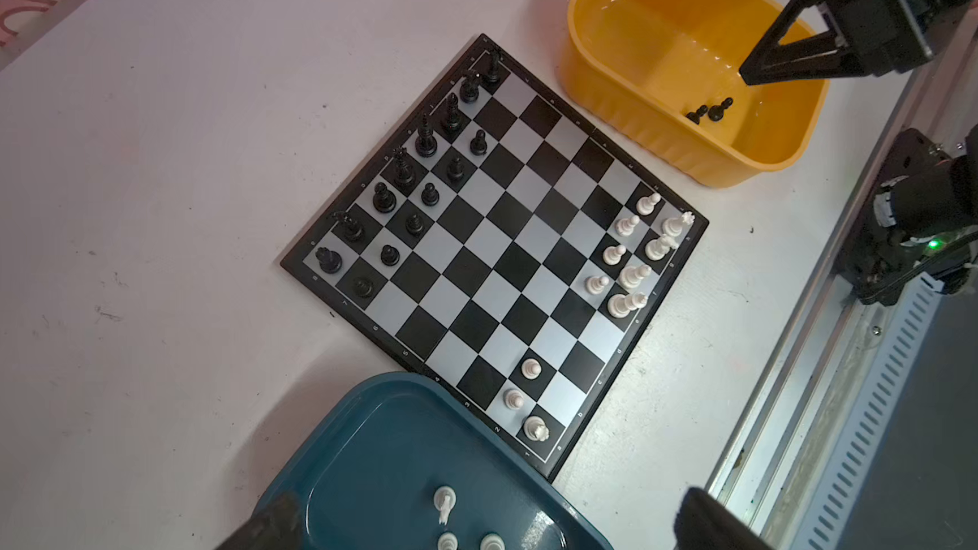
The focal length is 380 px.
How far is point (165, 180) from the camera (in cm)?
33.1
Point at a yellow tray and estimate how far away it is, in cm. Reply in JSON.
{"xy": [666, 25], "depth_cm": 41.5}
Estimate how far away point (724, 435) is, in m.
0.36
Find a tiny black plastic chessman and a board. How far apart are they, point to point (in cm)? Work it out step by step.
Tiny black plastic chessman: pixel (424, 143), depth ≈ 33.4 cm
Board: pixel (481, 301), depth ≈ 33.2 cm
Offset across the image ≈ 13.9 cm
Depth offset = 33.4 - 33.2 = 0.2 cm
Distance = √(offset across the image² + depth offset²) = √(13.9² + 0.2²) = 13.9 cm
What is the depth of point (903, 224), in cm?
38.6
